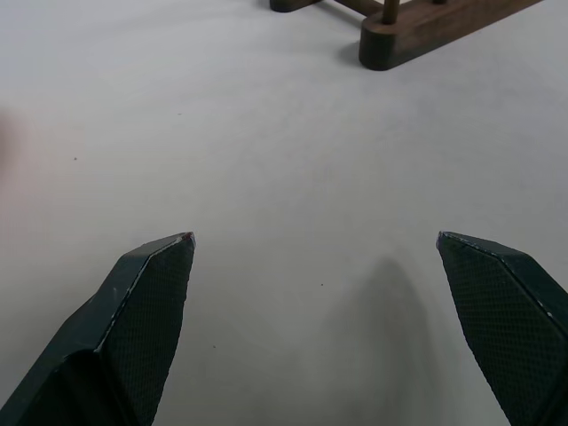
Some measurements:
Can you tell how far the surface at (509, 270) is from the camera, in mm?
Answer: Approx. 71 mm
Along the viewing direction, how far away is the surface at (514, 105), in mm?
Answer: Approx. 165 mm
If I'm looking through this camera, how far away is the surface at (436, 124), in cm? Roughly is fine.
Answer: Approx. 16 cm
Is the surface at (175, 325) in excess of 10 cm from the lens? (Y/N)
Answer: N
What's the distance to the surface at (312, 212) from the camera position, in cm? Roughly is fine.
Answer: Approx. 13 cm
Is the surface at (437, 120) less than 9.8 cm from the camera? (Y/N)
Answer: N
